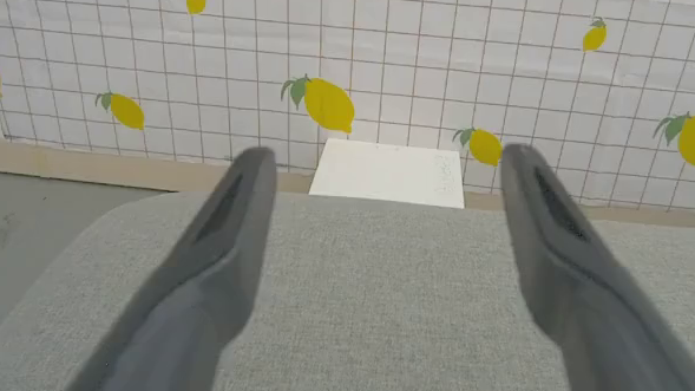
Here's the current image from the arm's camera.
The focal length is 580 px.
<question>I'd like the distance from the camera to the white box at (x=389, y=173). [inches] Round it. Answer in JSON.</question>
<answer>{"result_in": 33}</answer>
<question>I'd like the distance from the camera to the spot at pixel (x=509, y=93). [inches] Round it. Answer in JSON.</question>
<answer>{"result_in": 32}</answer>
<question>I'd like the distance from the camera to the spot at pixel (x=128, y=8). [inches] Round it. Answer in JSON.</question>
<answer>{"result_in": 32}</answer>
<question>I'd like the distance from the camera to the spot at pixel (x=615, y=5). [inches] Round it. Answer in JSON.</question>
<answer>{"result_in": 29}</answer>
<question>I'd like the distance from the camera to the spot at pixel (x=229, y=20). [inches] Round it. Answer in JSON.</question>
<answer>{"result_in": 32}</answer>
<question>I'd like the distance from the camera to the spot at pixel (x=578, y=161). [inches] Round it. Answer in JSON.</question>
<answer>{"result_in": 34}</answer>
